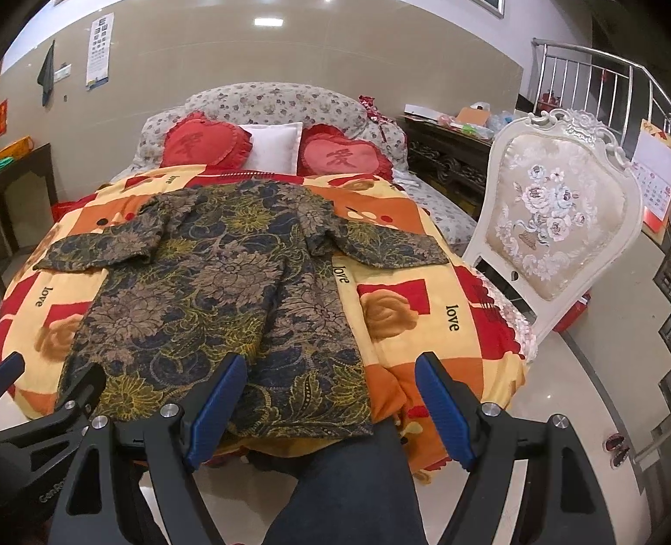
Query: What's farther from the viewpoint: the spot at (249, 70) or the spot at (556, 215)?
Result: The spot at (249, 70).
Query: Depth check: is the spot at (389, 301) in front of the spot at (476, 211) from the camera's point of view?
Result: Yes.
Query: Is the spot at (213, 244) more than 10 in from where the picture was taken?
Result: Yes.
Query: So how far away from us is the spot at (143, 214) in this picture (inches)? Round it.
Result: About 18 in.
